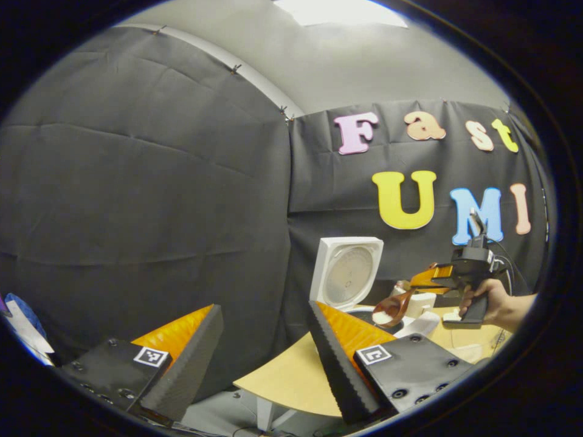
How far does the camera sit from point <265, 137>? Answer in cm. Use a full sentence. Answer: Relative to the camera, point <265, 137> sits at a depth of 109.2 centimetres.
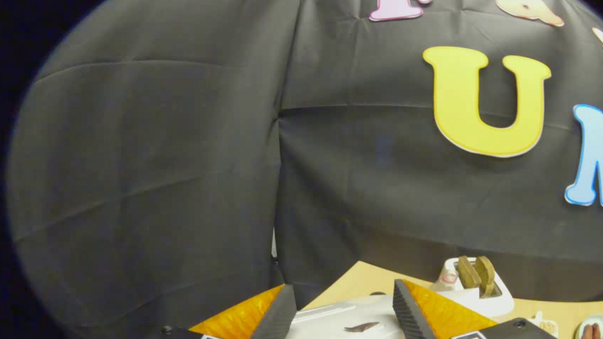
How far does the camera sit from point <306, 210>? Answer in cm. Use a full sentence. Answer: Relative to the camera, point <306, 210> sits at a depth of 82.3 centimetres.
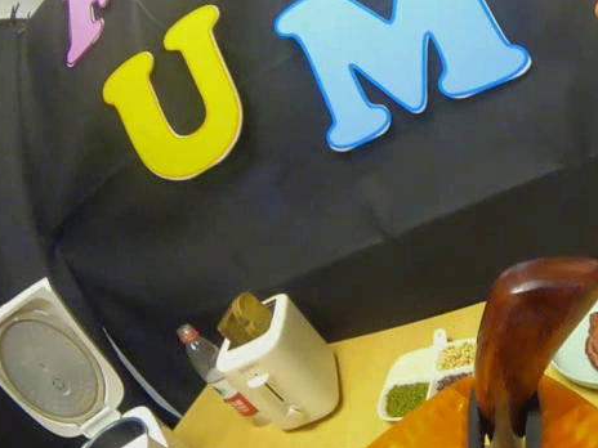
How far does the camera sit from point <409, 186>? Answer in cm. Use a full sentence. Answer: Relative to the camera, point <409, 186> sits at a depth of 62.4 centimetres.
